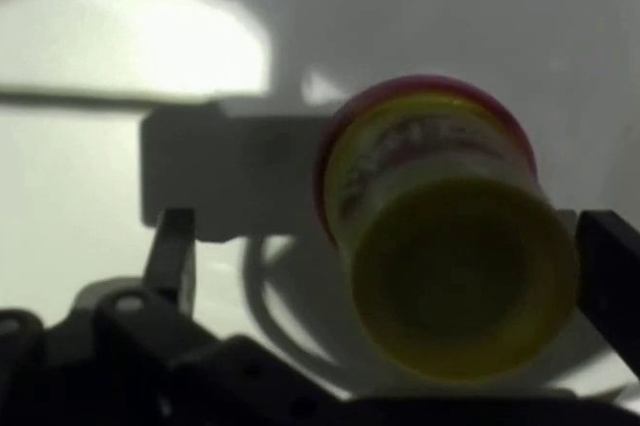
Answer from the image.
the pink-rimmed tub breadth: 36 mm
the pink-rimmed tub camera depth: 121 mm
